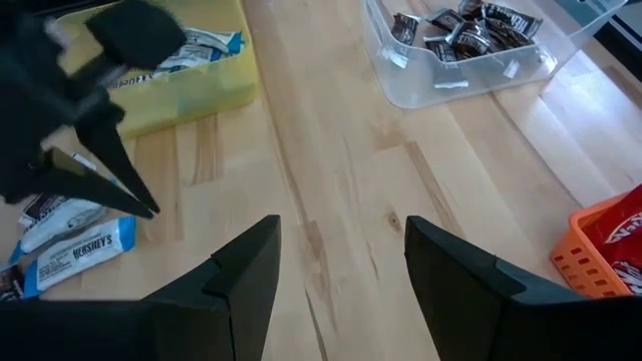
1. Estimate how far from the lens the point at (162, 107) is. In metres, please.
0.30 m
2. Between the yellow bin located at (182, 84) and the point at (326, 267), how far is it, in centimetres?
20 cm
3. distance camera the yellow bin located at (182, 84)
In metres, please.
0.29 m
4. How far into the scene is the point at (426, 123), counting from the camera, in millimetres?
309 mm
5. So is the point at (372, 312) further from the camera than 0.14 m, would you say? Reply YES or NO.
YES
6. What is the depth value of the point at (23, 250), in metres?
0.26 m
